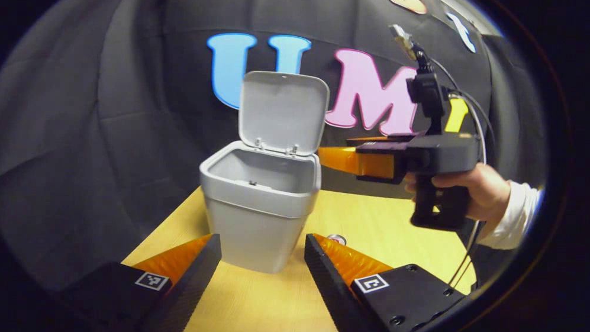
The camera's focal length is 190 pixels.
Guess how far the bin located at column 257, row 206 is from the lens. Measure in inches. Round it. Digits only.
11
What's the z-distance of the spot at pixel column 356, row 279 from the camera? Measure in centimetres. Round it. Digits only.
8
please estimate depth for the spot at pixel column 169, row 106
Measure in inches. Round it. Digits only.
23
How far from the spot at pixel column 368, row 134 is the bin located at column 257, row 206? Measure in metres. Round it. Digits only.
0.53
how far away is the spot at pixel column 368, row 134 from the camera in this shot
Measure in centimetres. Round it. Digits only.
65
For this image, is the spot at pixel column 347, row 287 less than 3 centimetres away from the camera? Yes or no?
no
